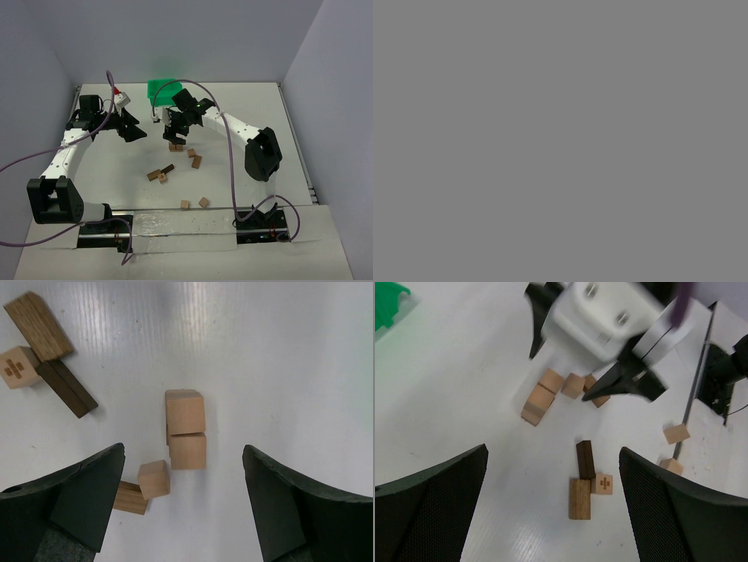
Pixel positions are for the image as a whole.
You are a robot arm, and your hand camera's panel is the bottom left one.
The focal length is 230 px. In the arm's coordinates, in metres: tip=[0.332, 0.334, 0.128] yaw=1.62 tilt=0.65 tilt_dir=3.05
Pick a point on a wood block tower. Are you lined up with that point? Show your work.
Wood block tower: at (186, 416)
Going straight down, the gripper lands at: (180, 432)
Error right in the picture ≈ 0.006 m
Error up in the picture ≈ 0.013 m
Picture right, in the arm's axes = (cos(yaw), sin(yaw)) = (cos(1.62), sin(1.62)) = (-0.049, 0.999)
Picture up, in the arm's axes = (-sin(yaw), cos(yaw)) = (-0.999, -0.049)
Move = error right · picture right + error up · picture up = 0.006 · (-0.049, 0.999) + 0.013 · (-0.999, -0.049) = (-0.013, 0.005) m
Goal = tip + move = (0.332, 0.334) + (-0.013, 0.005) = (0.319, 0.339) m
Distance to move = √((-0.013)² + 0.005²) = 0.014 m
Lined up (within 0.02 m)? 0.014 < 0.02, so yes
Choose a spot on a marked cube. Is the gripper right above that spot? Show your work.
Marked cube: at (17, 367)
Going straight down, the gripper lands at: (180, 432)
Error right in the picture ≈ -0.146 m
Error up in the picture ≈ 0.053 m
Picture right, in the arm's axes = (cos(yaw), sin(yaw)) = (cos(1.62), sin(1.62)) = (-0.049, 0.999)
Picture up, in the arm's axes = (-sin(yaw), cos(yaw)) = (-0.999, -0.049)
Move = error right · picture right + error up · picture up = -0.146 · (-0.049, 0.999) + 0.053 · (-0.999, -0.049) = (-0.046, -0.148) m
Goal = tip + move = (0.332, 0.334) + (-0.046, -0.148) = (0.286, 0.186) m
Distance to move = √((-0.046)² + (-0.148)²) = 0.155 m
Lined up (within 0.02 m)? 0.155 ≥ 0.02, so no
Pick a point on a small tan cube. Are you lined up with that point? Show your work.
Small tan cube: at (154, 480)
Going straight down, the gripper lands at: (180, 432)
Error right in the picture ≈ -0.026 m
Error up in the picture ≈ -0.066 m
Picture right, in the arm's axes = (cos(yaw), sin(yaw)) = (cos(1.62), sin(1.62)) = (-0.049, 0.999)
Picture up, in the arm's axes = (-sin(yaw), cos(yaw)) = (-0.999, -0.049)
Move = error right · picture right + error up · picture up = -0.026 · (-0.049, 0.999) + (-0.066) · (-0.999, -0.049) = (0.067, -0.023) m
Goal = tip + move = (0.332, 0.334) + (0.067, -0.023) = (0.399, 0.311) m
Distance to move = √(0.067² + (-0.023)²) = 0.071 m
Lined up (within 0.02 m)? 0.071 ≥ 0.02, so no
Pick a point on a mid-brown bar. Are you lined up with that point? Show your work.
Mid-brown bar: at (38, 318)
Going straight down, the gripper lands at: (180, 432)
Error right in the picture ≈ -0.128 m
Error up in the picture ≈ 0.097 m
Picture right, in the arm's axes = (cos(yaw), sin(yaw)) = (cos(1.62), sin(1.62)) = (-0.049, 0.999)
Picture up, in the arm's axes = (-sin(yaw), cos(yaw)) = (-0.999, -0.049)
Move = error right · picture right + error up · picture up = -0.128 · (-0.049, 0.999) + 0.097 · (-0.999, -0.049) = (-0.091, -0.133) m
Goal = tip + move = (0.332, 0.334) + (-0.091, -0.133) = (0.241, 0.201) m
Distance to move = √((-0.091)² + (-0.133)²) = 0.161 m
Lined up (within 0.02 m)? 0.161 ≥ 0.02, so no
